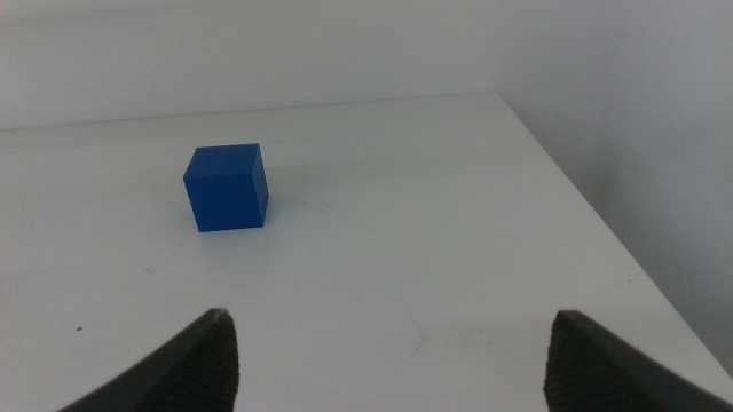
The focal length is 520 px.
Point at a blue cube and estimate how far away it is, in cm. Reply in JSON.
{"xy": [225, 187], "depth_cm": 39.1}
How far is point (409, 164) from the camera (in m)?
0.493
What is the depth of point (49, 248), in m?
0.405
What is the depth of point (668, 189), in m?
0.537
